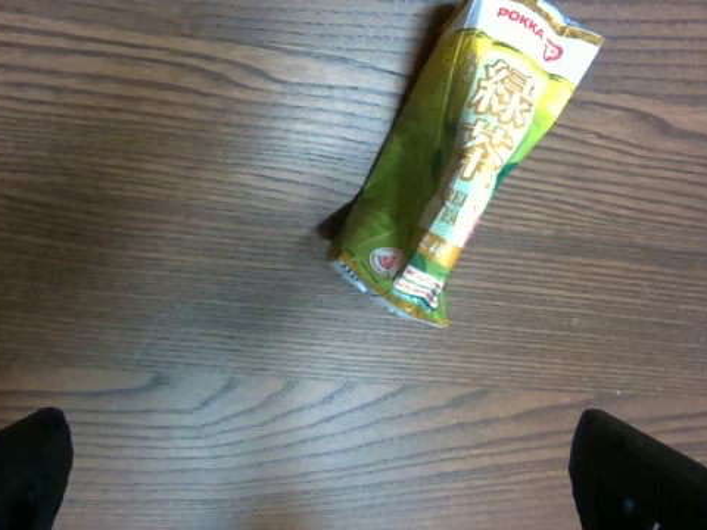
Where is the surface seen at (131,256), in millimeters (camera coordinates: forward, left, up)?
(222, 107, 4)

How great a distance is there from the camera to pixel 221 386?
24.9 centimetres

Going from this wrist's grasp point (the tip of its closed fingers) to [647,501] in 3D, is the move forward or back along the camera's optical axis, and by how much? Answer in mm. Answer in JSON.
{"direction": "back", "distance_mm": 23}

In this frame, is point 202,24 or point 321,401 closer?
point 202,24

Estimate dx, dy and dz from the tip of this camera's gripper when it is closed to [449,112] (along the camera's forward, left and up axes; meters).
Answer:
(0.092, -0.046, 0.093)

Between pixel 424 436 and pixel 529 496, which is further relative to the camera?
pixel 529 496

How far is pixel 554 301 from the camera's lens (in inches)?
10.68

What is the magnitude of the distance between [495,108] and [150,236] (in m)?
0.16

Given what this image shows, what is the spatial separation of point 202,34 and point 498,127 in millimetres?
130

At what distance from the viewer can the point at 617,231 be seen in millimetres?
266

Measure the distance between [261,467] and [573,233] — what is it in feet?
0.70

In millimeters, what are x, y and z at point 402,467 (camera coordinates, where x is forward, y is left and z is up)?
(285, -29, -120)

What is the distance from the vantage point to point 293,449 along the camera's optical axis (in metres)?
0.27

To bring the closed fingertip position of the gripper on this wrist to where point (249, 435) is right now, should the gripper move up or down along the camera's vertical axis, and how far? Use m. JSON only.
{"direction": "down", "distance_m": 0.060}

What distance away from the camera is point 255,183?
8.78 inches

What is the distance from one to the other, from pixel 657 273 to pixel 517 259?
0.276ft

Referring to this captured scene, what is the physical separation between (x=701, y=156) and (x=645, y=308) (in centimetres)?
8.5

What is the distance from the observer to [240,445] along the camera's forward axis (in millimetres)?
261

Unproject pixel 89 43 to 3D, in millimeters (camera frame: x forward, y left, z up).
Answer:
(193, 112, 94)

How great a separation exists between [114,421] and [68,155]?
0.456 feet

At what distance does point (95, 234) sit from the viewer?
0.21m

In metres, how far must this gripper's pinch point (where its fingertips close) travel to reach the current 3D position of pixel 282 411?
0.17

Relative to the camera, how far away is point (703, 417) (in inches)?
12.40

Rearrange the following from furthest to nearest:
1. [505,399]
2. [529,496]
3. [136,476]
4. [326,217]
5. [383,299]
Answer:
[529,496] → [505,399] → [136,476] → [326,217] → [383,299]

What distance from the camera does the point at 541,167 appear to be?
0.25 metres

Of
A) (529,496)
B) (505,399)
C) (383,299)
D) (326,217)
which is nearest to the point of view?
(383,299)

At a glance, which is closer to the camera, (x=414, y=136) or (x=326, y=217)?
(x=414, y=136)
